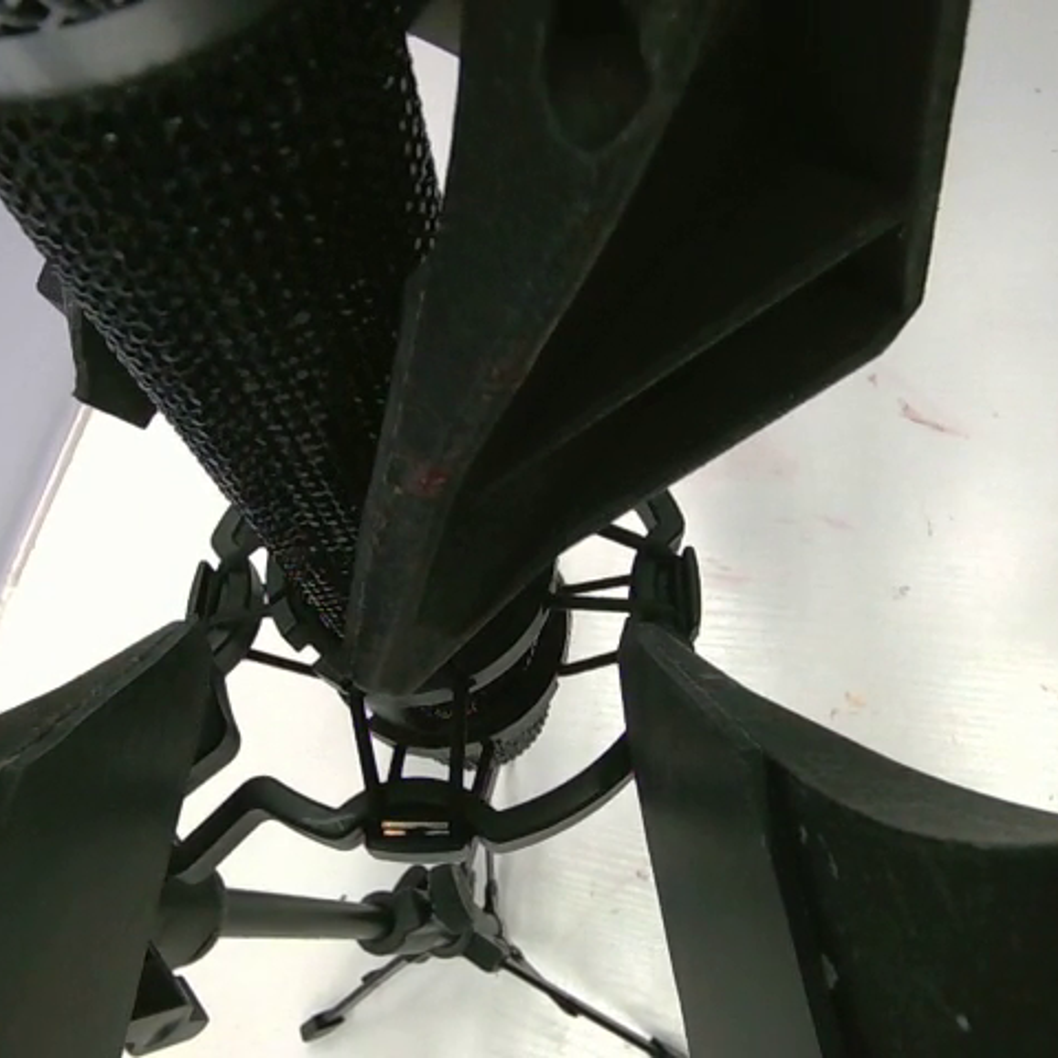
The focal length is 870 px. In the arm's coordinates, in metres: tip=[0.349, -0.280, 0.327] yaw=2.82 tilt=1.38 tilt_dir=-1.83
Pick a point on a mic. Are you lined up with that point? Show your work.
Mic: at (214, 164)
Spot straight below the gripper: (634, 871)
Offset right in the picture ≈ 0.011 m (measured in the arm's xy plane; from this camera angle, the point appears left of the landing spot)
Offset up in the picture ≈ 0.015 m
Picture right, in the arm's axes = (cos(yaw), sin(yaw)) = (cos(2.82), sin(2.82)) = (-0.949, 0.316)
Picture up, in the arm's axes = (-sin(yaw), cos(yaw)) = (-0.316, -0.949)
Move = offset right × picture right + offset up × picture up = 0.011 × (-0.949, 0.316) + 0.015 × (-0.316, -0.949) = (-0.015, -0.011) m
Goal = tip + move = (0.349, -0.280) + (-0.015, -0.011) = (0.334, -0.291) m
Distance to move = √((-0.015)² + (-0.011)²) = 0.019 m
Lined up (within 0.02 m)? 0.019 < 0.02, so yes
